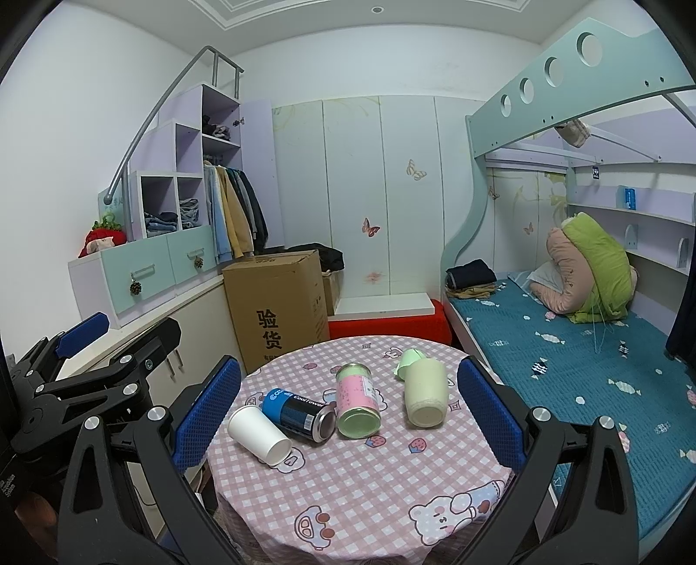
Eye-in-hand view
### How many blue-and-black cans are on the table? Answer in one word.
One

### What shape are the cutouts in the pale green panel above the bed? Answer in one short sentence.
The cutouts are round.

### Is the pink checked cloth at pixel 370,482 nearer the camera than point 276,73 is?
Yes.

### How far off is the blue-and-black can at pixel 301,413 from whoever took this picture (mm)?
371

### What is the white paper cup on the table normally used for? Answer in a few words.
Holding drinks

### From this vantage point, how far off is the tall cardboard box at pixel 279,304 (mm)?
1260

### Report the point-to-point distance between point 421,180 and the pink-and-green canister at pixel 358,399. Measure in mm.
1654

